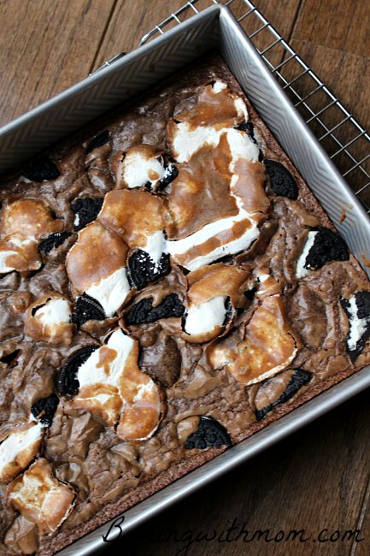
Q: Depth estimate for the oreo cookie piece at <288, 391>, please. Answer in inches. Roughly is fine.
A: 24 in
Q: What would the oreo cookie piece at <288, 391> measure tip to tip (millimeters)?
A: 43 mm
